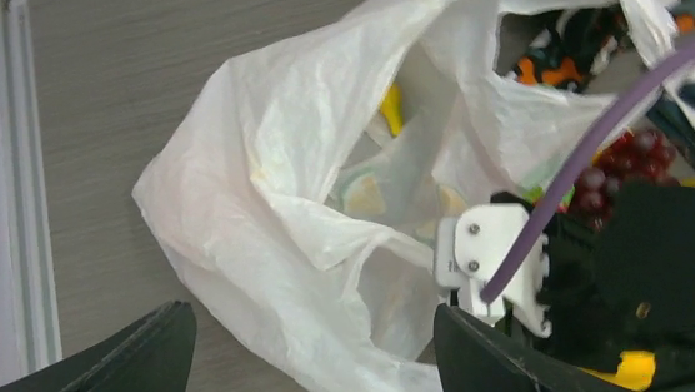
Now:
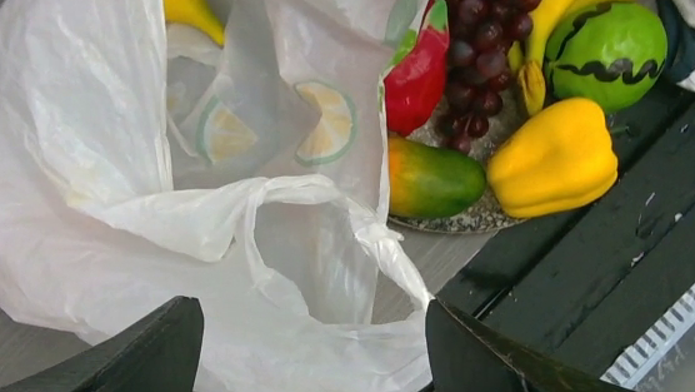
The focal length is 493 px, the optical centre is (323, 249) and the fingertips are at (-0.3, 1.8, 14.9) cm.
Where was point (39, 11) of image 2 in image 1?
[309, 58]
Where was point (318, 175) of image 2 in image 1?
[428, 248]
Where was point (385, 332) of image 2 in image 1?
[422, 371]
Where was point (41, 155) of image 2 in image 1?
[253, 139]
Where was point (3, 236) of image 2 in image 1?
[190, 177]
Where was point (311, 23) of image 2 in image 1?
[472, 150]
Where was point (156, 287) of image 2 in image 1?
[277, 262]
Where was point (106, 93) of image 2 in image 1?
[319, 123]
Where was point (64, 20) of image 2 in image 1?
[321, 69]
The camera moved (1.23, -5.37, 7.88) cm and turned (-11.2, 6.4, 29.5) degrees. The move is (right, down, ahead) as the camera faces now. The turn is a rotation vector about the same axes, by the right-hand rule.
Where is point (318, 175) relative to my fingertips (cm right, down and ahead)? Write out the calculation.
In image 1: (428, 248)
Lens distortion: small
Corrected for the turn = (428, 248) rotated by (11.2, -6.4, -29.5) degrees = (337, 116)
Parallax in y = 116 − 175 = -59 px
Pixels from centre = 116 − 249 = -133 px
Depth = (focal length × move down − pixels from centre × move ahead) / parallax = (493 × (-5.37) − (-133) × 7.88) / (-59) = (-2647.41 − (-1048.04)) / (-59) = -1599.37 / (-59) = 27.1 cm
Right of the camera = (x − centre x) × depth / focal length = (318 − 323) × 27.1 / 493 = -0.3 cm
Down from the camera = (y − centre y) × depth / focal length = (175 − 249) × 27.1 / 493 = -4.1 cm
Offset = (right, down, depth) − fingertips = (-0.3, -4.1, 27.1) − (-0.3, 1.8, 14.9) = (0.0, -5.9, 12.2) cm
Between the fingers? no
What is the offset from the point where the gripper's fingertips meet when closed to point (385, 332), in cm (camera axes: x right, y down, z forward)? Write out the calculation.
In image 1: (422, 371)
Lens distortion: small
Corrected for the turn = (422, 371) rotated by (11.2, -6.4, -29.5) degrees = (388, 227)
Parallax in y = 227 − 332 = -105 px
Pixels from centre = 227 − 249 = -22 px
Depth = (focal length × move down − pixels from centre × move ahead) / parallax = (493 × (-5.37) − (-22) × 7.88) / (-105) = (-2647.41 − (-173.36)) / (-105) = -2474.05 / (-105) = 23.6 cm
Right of the camera = (x − centre x) × depth / focal length = (385 − 323) × 23.6 / 493 = 3.0 cm
Down from the camera = (y − centre y) × depth / focal length = (332 − 249) × 23.6 / 493 = 4.0 cm
Offset = (right, down, depth) − fingertips = (3.0, 4.0, 23.6) − (-0.3, 1.8, 14.9) = (3.3, 2.2, 8.7) cm
Between the fingers? no
